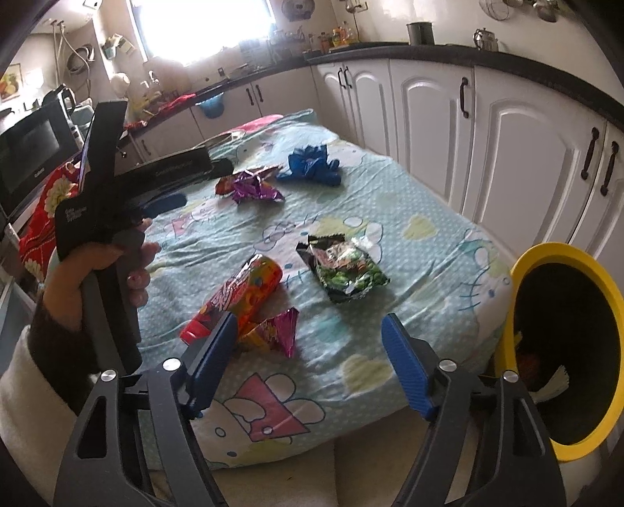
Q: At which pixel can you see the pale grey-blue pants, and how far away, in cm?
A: can't see any pale grey-blue pants
Q: What distance separates pixel (185, 309) from the camera? Use cm. Number only.
A: 19.7
Q: Checking: how far is the green-and-black snack bag seen at (343, 269) from pixel (491, 300)? Use cm. Number only.
A: 12.1
Q: Are the camera and the small pink foil wrapper seen at (277, 332) less than 7 centimeters apart?
A: no
Q: Point to the orange-red snack tube, then give the depth in cm.
A: (238, 295), 16.0 centimeters
Q: depth of pixel (276, 257)
Use cm. Number only.
A: 22.0
